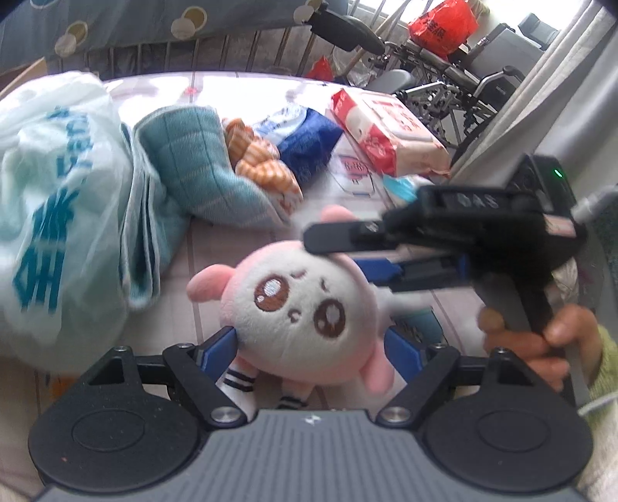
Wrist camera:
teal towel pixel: column 185, row 169
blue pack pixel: column 309, row 143
